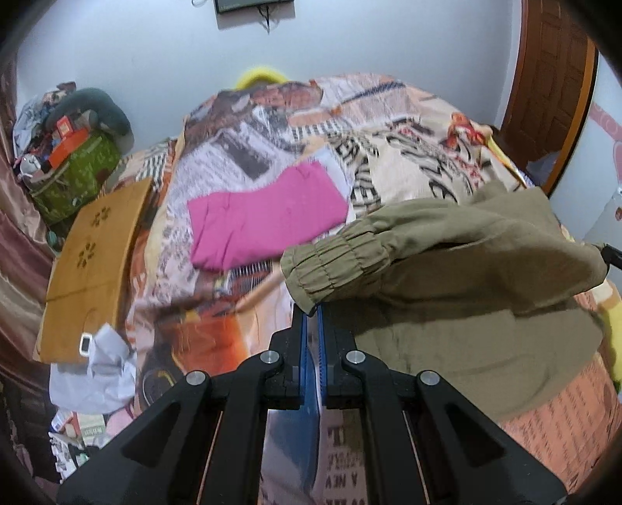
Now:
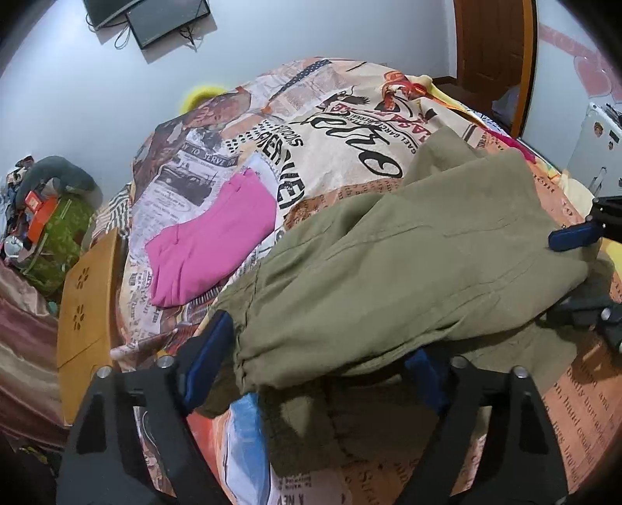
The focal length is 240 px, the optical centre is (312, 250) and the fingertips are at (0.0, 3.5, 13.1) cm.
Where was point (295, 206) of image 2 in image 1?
[369, 209]
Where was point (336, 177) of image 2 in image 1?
[409, 196]
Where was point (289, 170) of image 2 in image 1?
[364, 175]
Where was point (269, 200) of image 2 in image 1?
[339, 196]
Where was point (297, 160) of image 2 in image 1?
[372, 168]
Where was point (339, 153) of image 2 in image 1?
[413, 175]
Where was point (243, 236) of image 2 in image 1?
[307, 222]
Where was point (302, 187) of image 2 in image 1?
[375, 194]
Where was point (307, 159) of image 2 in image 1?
[381, 170]
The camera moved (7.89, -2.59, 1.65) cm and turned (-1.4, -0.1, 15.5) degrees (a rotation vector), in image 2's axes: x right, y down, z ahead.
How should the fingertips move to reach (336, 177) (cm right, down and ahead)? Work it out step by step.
In image 1: (409, 196)
Lens distortion: too large to triangulate
Depth by eye ≈ 29.0 cm
Right of the camera ≈ 3.1 cm
Down from the camera ≈ -9.2 cm
From the fingertips = (right, down, depth) − fingertips = (3.1, -9.2, 29.0) − (0.0, 3.5, 13.1) = (3.1, -12.7, 15.9) cm
Between the fingers? no
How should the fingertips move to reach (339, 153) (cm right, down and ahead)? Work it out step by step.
In image 1: (413, 175)
Lens distortion: too large to triangulate
Depth by eye ≈ 30.9 cm
Right of the camera ≈ 3.8 cm
Down from the camera ≈ -13.3 cm
From the fingertips = (right, down, depth) − fingertips = (3.8, -13.3, 30.9) − (0.0, 3.5, 13.1) = (3.8, -16.8, 17.8) cm
Between the fingers? no
